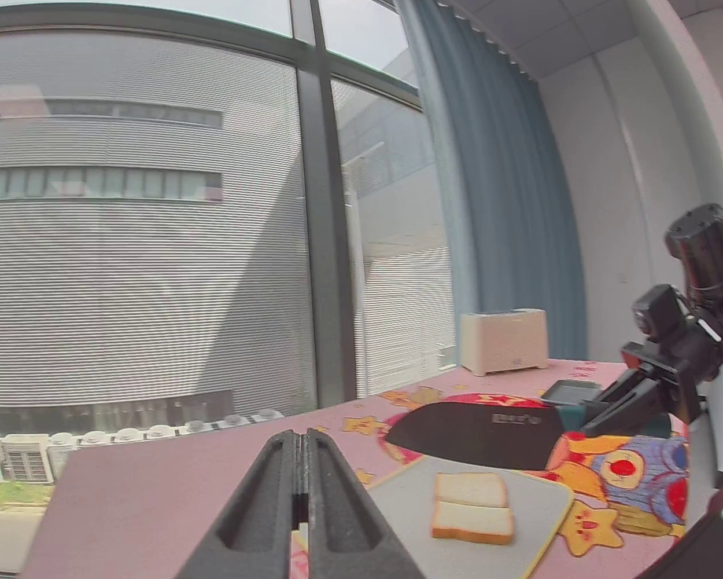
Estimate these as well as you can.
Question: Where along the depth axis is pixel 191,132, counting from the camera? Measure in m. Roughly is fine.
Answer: 0.81 m

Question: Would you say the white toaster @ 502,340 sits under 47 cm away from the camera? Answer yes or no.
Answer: No

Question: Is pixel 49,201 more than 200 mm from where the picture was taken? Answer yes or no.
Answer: Yes

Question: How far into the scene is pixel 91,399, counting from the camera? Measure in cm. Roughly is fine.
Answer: 61 cm

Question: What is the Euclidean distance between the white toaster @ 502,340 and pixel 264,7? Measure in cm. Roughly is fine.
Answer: 164 cm

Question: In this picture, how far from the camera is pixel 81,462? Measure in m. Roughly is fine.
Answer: 0.28 m

